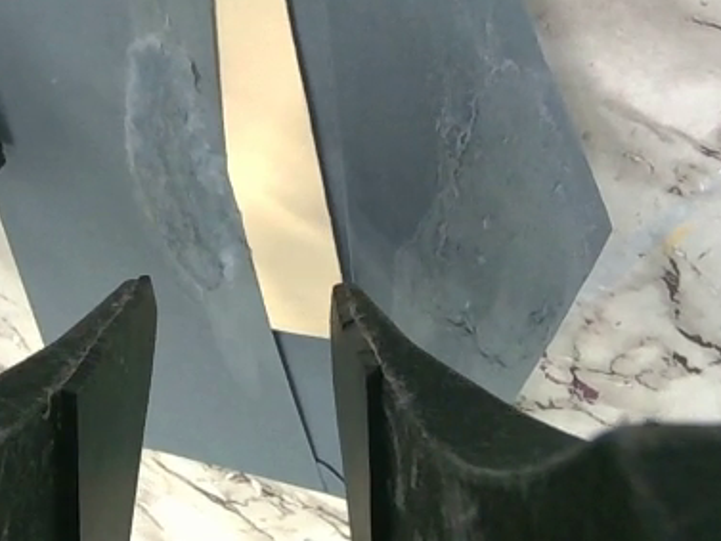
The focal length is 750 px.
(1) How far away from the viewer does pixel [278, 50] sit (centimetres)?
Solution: Relative to the camera, pixel [278, 50] sits at a depth of 15.3 centimetres.
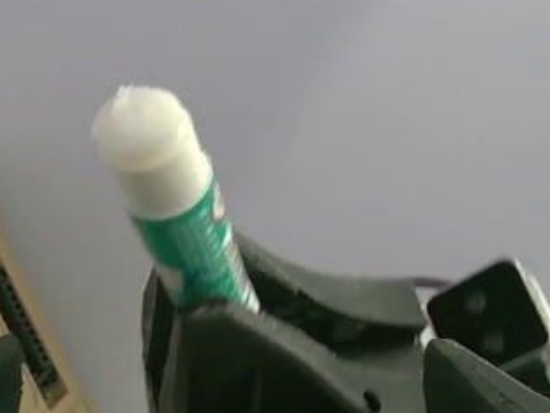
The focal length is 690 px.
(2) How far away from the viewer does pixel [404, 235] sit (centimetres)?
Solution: Relative to the camera, pixel [404, 235] sits at a depth of 80.6 centimetres.
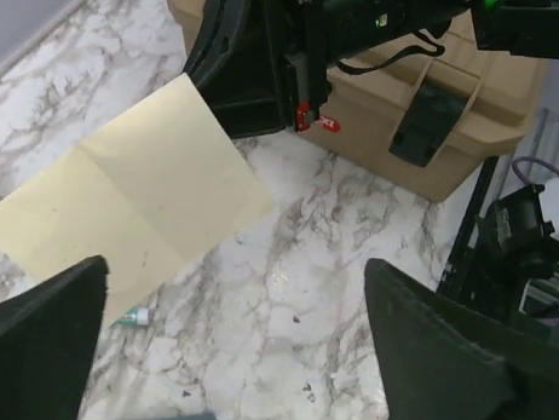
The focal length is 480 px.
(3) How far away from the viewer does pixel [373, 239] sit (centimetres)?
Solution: Relative to the camera, pixel [373, 239] sits at a depth of 64.1 centimetres.
